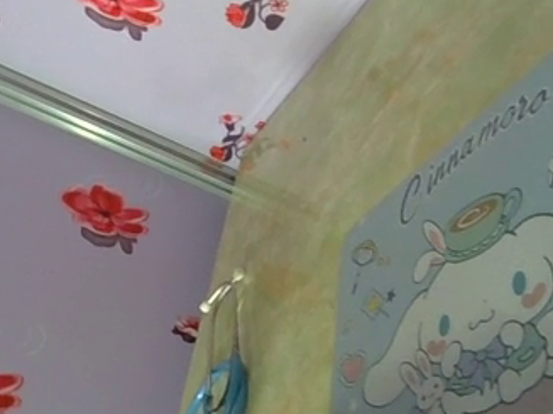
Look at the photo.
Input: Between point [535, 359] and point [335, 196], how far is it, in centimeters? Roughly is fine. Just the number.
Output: 37
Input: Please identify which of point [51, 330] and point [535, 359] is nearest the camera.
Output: point [535, 359]
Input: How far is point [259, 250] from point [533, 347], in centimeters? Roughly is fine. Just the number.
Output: 50
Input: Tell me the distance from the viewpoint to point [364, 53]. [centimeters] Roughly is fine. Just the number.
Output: 63
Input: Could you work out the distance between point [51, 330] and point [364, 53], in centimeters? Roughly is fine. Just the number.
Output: 47
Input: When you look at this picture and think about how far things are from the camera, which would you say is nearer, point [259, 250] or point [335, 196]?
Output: point [335, 196]
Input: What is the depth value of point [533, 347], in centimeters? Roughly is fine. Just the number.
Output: 19
